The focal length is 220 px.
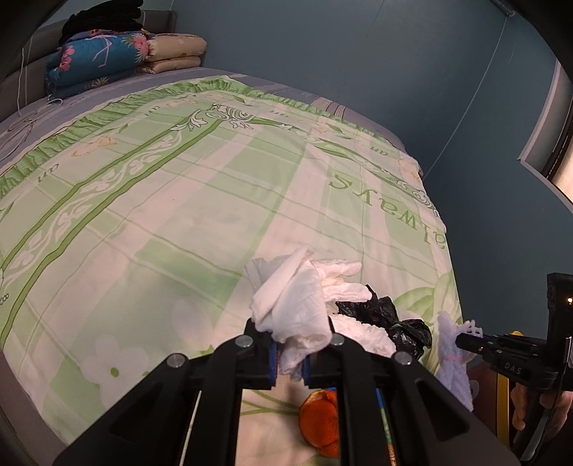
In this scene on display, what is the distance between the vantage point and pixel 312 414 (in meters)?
0.137

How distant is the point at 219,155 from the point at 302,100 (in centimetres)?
88.6

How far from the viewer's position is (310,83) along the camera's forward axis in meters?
1.300

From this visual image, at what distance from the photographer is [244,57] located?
126.8cm

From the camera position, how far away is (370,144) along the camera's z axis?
682mm

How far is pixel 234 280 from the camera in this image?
0.227 metres

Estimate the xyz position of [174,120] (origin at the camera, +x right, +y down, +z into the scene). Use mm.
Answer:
(-287, -315, 448)

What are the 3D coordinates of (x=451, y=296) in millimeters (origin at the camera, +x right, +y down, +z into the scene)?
(316, 103, 328)

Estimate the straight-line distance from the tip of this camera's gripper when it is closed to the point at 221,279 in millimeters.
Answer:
115

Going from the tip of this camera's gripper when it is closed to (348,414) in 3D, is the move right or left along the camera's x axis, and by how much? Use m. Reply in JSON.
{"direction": "right", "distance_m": 0.017}

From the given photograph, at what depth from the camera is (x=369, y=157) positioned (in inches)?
24.14

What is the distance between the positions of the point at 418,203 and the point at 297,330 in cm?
57.6

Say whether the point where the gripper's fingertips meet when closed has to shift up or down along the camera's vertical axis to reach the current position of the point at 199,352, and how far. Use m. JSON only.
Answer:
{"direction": "down", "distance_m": 0.060}

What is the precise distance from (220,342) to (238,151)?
0.363 metres

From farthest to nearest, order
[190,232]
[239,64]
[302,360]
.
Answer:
[239,64] > [190,232] > [302,360]

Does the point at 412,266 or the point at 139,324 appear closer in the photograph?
the point at 139,324

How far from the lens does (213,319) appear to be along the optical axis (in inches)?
7.49

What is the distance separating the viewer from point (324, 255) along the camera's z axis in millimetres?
296

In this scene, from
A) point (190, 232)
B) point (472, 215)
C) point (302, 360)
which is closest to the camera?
point (302, 360)

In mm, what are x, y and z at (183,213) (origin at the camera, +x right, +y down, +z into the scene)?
(-137, -41, 270)

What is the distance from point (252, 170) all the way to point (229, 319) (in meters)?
0.277

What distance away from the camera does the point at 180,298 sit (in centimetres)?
19.3

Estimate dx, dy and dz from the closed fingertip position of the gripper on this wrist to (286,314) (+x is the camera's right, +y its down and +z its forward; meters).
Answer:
(0.000, -0.005, -0.040)

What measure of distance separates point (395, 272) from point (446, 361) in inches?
6.53

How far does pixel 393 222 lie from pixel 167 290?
1.328 feet

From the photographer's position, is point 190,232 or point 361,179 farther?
point 361,179

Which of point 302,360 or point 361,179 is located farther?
point 361,179
